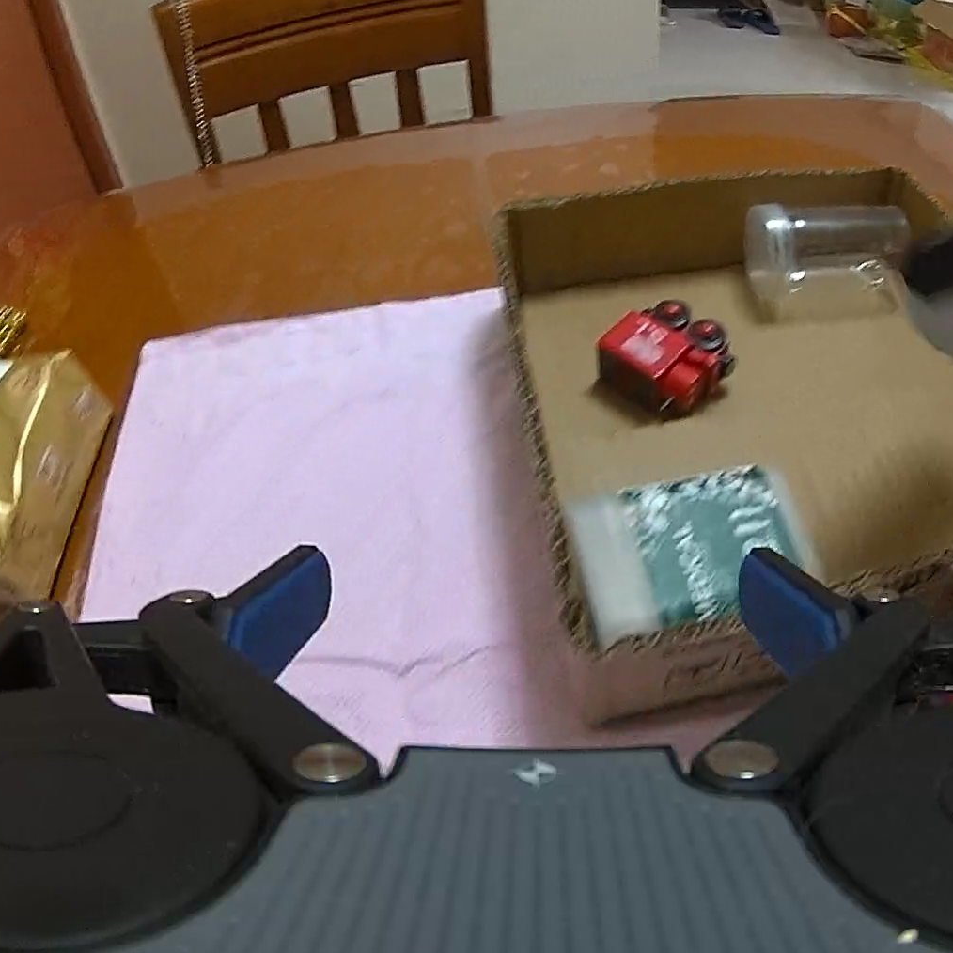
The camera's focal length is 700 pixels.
Operator: Sorting detections by x ascending, would the red toy train come before or after an object sitting exactly at the image centre?
Robot: after
Operator: With pixel columns counted from the left edge, is the red toy train's column minus the centre column negative or positive?
Robot: positive
Operator: Say someone nudges the pink cloth at (319, 455) straight away from the middle of the picture. Would it slide right or left?
Robot: left
